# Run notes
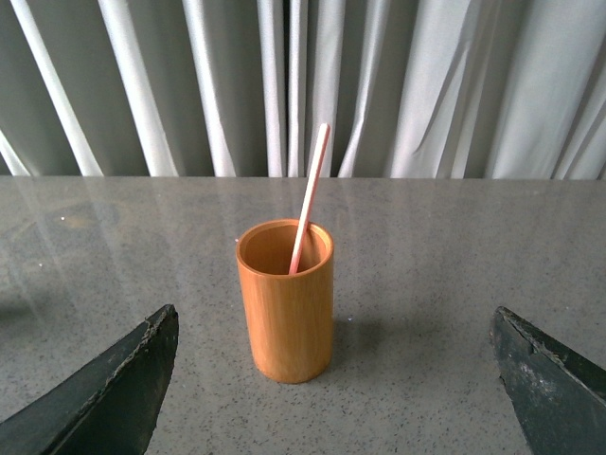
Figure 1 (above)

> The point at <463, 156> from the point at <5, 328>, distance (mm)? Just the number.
704
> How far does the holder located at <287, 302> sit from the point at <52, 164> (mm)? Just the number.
703
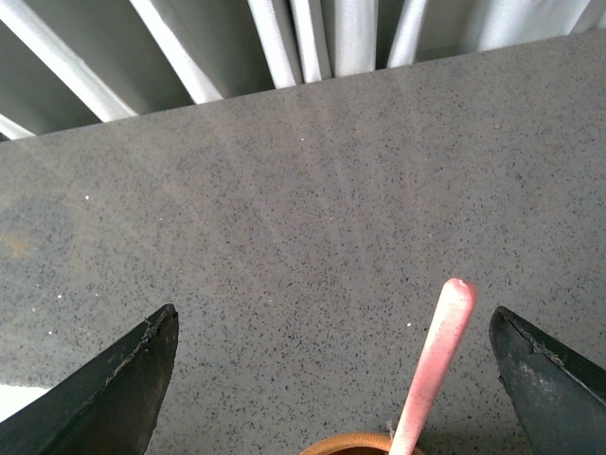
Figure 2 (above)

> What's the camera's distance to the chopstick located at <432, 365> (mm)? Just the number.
94
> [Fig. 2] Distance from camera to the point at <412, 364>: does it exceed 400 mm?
No
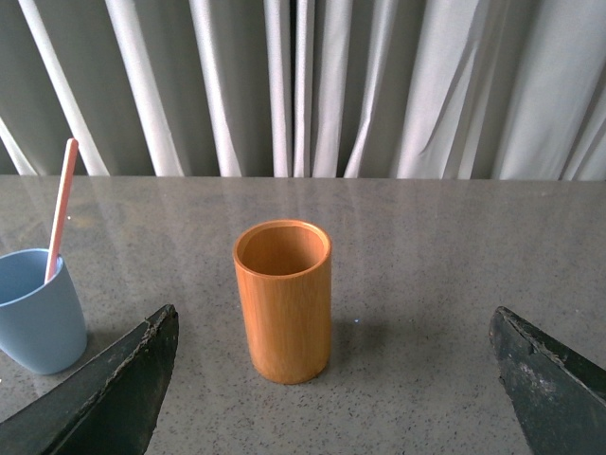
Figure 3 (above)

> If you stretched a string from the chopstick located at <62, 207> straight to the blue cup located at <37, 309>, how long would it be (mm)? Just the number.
87
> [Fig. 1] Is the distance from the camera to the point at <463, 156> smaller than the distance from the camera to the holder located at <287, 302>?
No
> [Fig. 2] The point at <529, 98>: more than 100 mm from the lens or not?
Yes
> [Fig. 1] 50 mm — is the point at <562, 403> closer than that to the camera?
No
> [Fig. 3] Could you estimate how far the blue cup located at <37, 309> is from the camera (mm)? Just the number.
309
